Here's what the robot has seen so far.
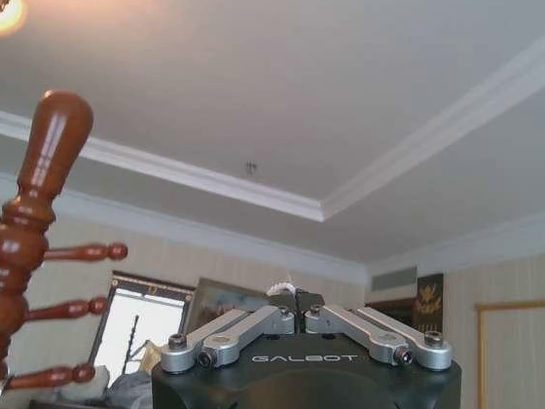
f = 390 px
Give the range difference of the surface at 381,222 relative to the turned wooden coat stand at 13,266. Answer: 7.9 feet
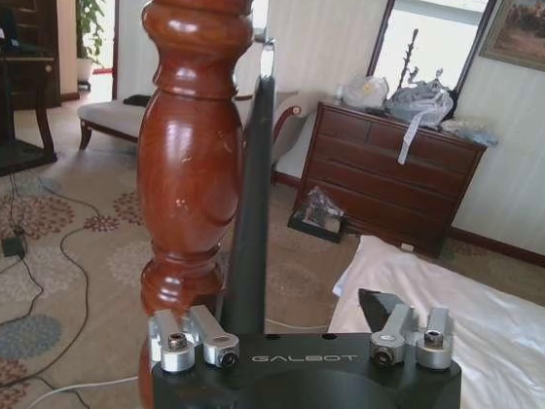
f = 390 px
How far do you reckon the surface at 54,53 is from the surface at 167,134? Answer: 15.4 feet
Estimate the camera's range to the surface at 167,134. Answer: 0.9 feet
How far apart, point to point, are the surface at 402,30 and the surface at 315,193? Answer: 4.5 feet
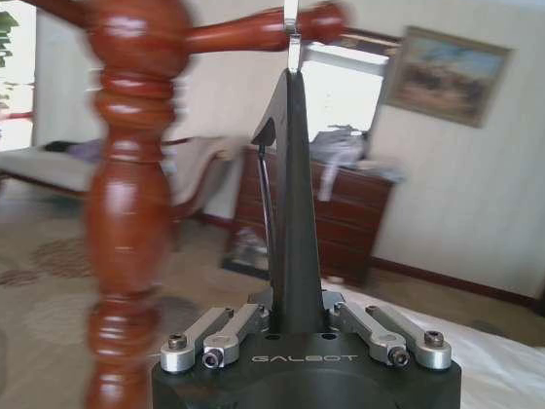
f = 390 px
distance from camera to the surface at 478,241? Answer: 10.9 feet
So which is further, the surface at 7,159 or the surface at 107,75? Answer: the surface at 7,159
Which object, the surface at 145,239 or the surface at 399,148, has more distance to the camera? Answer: the surface at 399,148
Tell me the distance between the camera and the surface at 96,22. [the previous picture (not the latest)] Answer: 16.1 feet
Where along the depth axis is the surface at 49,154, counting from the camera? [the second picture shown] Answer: 9.7 feet
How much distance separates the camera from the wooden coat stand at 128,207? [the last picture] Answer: 1.0 feet
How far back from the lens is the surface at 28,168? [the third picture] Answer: 9.8 feet
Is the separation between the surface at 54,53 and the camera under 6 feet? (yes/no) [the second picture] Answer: no
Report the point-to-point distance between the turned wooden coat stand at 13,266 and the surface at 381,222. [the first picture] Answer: 8.8 feet
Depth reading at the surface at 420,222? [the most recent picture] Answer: 11.0 feet
